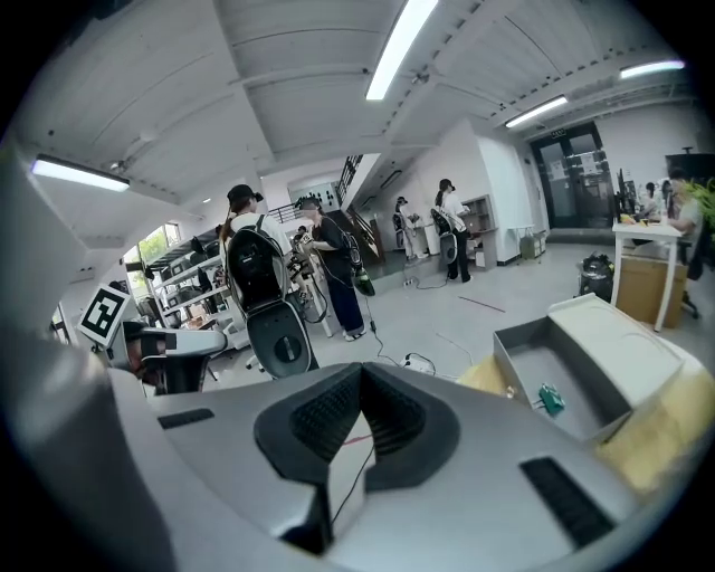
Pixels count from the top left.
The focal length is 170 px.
Question: Which of the surface at (429, 315) or the surface at (383, 165) is the shorter distance from the camera? Reply in plain English.
Answer: The nearer one is the surface at (429, 315).

Question: I wonder if the surface at (375, 358) is further away from the camera than the surface at (383, 143). True or false?
Answer: false

Question: What's the distance from my viewpoint to the surface at (264, 137)? Reply in plain English.
Answer: Looks like 1.59 m.

Question: So how far is the surface at (375, 358) from the surface at (341, 354)? Reply in plain English.
Answer: They're about 0.38 m apart.

Question: Report the point-to-point distance between the surface at (383, 143) and the surface at (264, 137). Reply in plain English.
Answer: ~2.08 m

Question: The surface at (429, 315) from the surface at (383, 165), distance? Reply in plain English.
Answer: Somewhere around 4.01 m.

